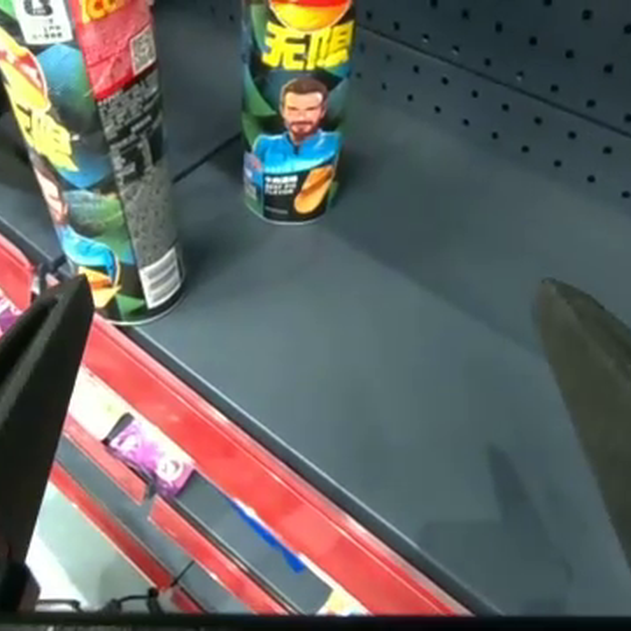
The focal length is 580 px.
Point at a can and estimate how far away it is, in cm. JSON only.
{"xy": [297, 32], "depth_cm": 28.1}
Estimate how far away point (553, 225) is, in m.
0.391
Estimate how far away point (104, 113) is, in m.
0.221
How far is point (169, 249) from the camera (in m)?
0.309
